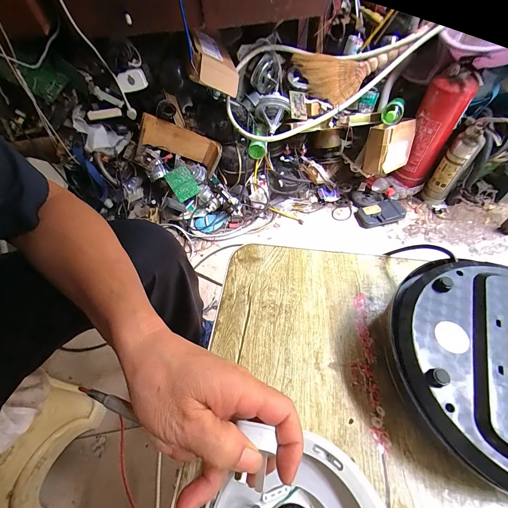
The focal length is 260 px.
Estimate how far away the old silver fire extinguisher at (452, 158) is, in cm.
99.8
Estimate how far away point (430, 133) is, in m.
0.92
